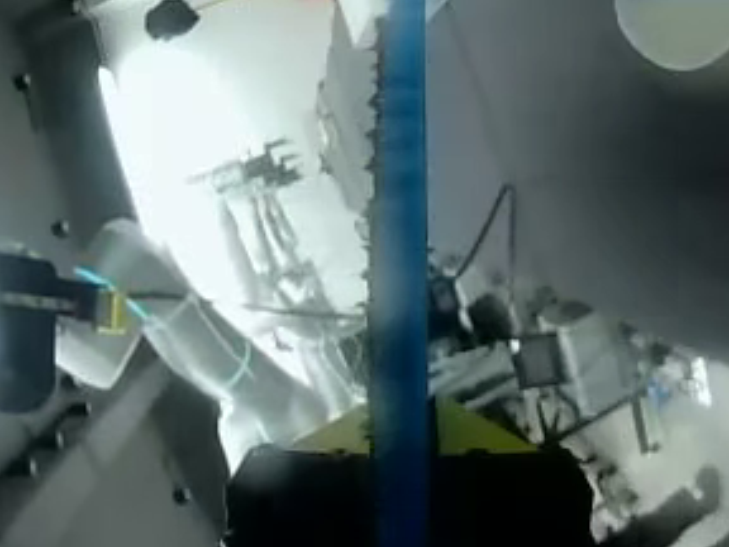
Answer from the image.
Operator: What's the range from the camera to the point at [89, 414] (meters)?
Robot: Somewhere near 3.26 m.
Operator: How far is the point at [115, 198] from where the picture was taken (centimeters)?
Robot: Looks like 428 cm.
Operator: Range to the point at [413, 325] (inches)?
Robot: Its depth is about 3 in.
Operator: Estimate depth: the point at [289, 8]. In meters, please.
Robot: About 4.37 m.
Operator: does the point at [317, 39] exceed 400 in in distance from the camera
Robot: nope
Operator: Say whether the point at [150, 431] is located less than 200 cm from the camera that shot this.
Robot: nope
